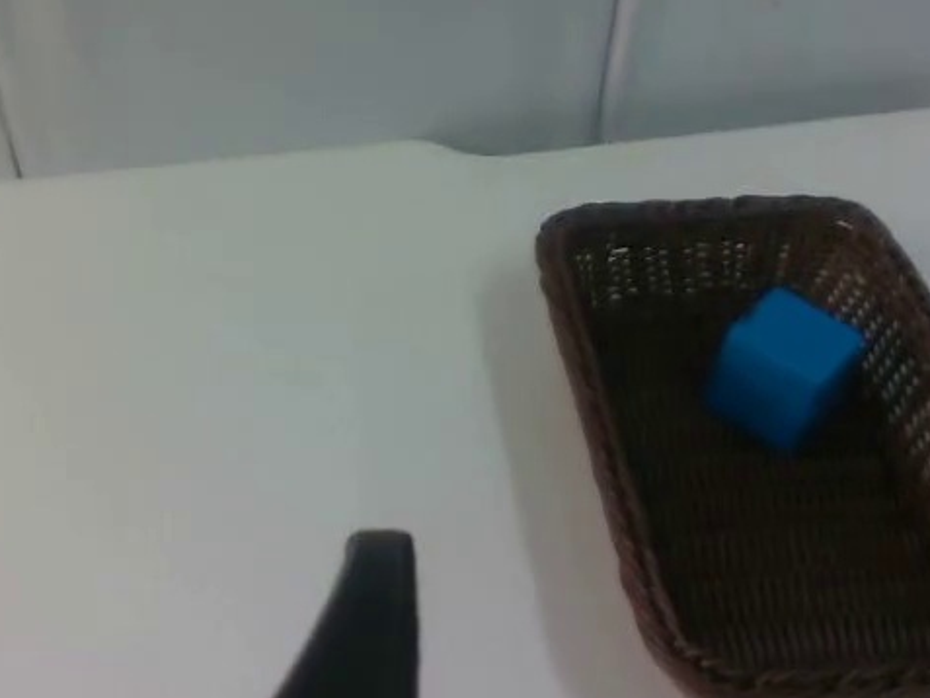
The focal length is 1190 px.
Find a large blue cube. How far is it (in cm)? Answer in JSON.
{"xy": [782, 365], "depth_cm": 57.1}
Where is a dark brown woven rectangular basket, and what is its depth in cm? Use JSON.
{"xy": [611, 435], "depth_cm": 53.7}
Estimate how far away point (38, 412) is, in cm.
63.8
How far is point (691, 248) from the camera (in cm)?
66.2
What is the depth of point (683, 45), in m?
0.810
